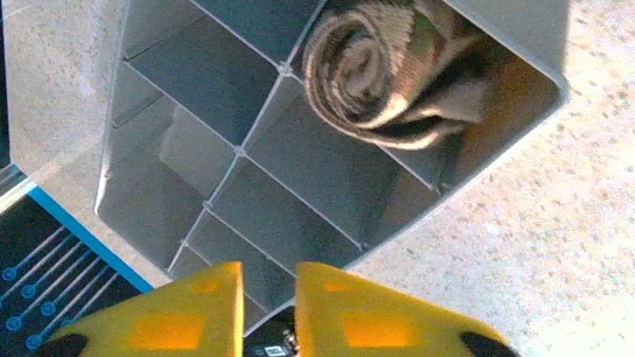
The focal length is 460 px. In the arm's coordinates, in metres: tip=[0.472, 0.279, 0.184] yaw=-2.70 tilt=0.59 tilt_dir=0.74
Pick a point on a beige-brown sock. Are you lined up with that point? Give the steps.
Beige-brown sock: at (390, 71)
Where the gripper would land: (402, 97)
Offset right in the picture ≈ -0.006 m
Offset up in the picture ≈ 0.009 m
Picture right, in the arm's axes = (cos(yaw), sin(yaw)) = (cos(-2.70), sin(-2.70)) = (-0.904, -0.427)
Picture up, in the arm's axes = (-sin(yaw), cos(yaw)) = (0.427, -0.904)
Move = offset right · picture right + offset up · picture up = -0.006 · (-0.904, -0.427) + 0.009 · (0.427, -0.904) = (0.009, -0.006) m
New position = tip + move = (0.472, 0.279) + (0.009, -0.006) = (0.481, 0.273) m
Length of the move = √(0.009² + (-0.006)²) = 0.011 m
Lined up (within 0.02 m)? 0.011 < 0.02, so yes
